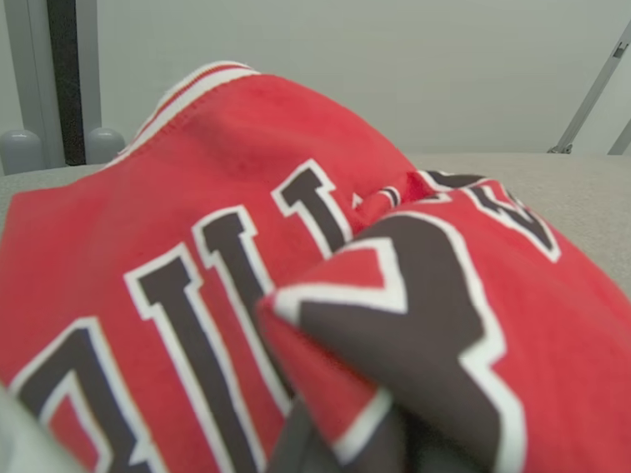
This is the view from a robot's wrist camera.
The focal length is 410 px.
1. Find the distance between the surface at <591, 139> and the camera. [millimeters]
884 millimeters
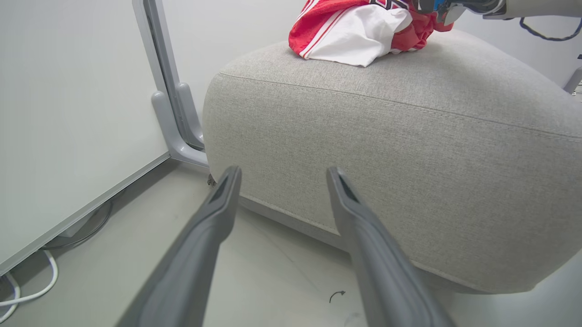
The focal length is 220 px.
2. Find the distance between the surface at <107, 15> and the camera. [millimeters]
401 millimeters
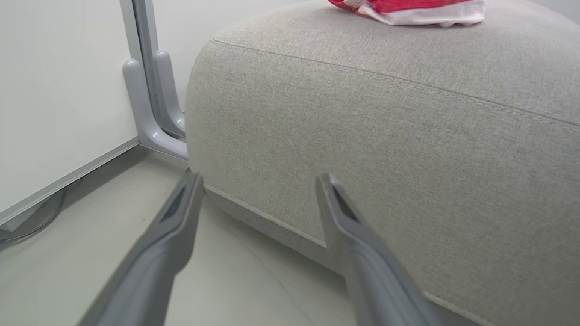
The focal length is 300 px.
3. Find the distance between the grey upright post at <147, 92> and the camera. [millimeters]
606 millimeters
